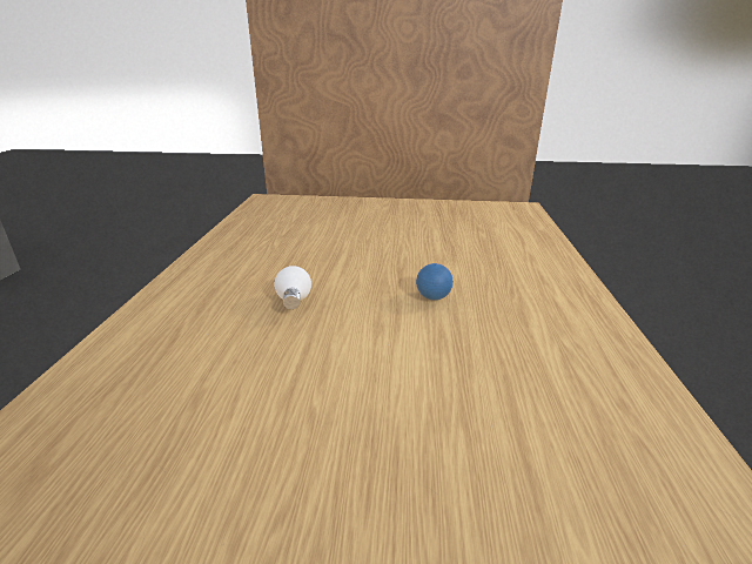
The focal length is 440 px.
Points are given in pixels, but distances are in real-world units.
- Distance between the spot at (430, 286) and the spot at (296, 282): 138 millimeters
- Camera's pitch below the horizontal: 28 deg
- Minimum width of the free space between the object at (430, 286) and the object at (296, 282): 113 millimeters
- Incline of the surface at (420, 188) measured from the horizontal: 90 deg
